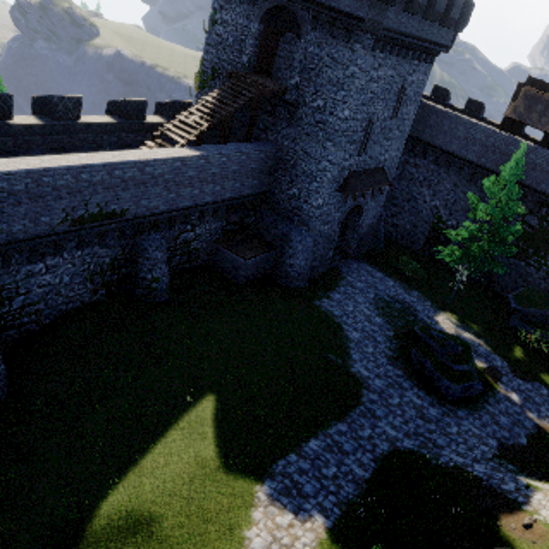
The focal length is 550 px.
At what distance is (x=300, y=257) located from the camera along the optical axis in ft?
102

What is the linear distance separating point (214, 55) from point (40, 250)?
52.5ft

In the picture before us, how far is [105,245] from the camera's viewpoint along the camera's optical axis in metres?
24.4

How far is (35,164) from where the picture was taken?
20.2 meters

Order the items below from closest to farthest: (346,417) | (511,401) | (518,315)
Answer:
(346,417), (511,401), (518,315)

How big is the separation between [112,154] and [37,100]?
4.66 m

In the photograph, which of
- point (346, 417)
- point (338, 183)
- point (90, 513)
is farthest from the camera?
point (338, 183)

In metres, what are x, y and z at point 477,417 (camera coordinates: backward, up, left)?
(-23.75, -6.46, -9.27)

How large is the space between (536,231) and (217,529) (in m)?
30.2

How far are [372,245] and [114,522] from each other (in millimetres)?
27146

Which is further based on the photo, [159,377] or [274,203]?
[274,203]

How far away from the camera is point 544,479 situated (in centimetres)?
2081

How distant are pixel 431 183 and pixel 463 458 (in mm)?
25024

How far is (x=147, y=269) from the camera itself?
2619 centimetres

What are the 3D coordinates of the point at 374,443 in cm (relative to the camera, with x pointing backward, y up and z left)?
(-2113, -662, -402)

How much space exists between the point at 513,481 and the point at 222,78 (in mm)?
25518

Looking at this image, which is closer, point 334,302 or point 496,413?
point 496,413

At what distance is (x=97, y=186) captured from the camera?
22.2 metres

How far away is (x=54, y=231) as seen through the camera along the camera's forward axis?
21610 millimetres

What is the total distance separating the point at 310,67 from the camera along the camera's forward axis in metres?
28.6

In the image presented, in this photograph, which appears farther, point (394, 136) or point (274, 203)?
point (394, 136)

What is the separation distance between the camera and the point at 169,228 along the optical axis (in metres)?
27.3

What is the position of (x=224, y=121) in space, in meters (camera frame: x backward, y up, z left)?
(-27.80, 7.50, 2.23)
